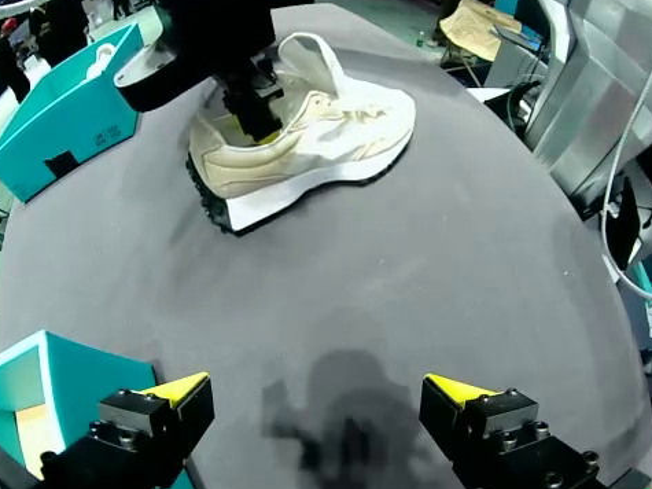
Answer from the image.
### Answer this for the image: pixel (228, 149) closer to the camera than pixel (297, 197)?
Yep

### Judge whether pixel (191, 356) lies more than 50 centimeters away from the camera.
Nope

### What distance is pixel (308, 186) from the camera at?
Approximately 30.1 centimeters

### How much distance separates the camera from pixel (157, 381)?
Approximately 22.2 centimeters

### What's the range from the camera to pixel (301, 296)?
Approximately 26.8 centimeters

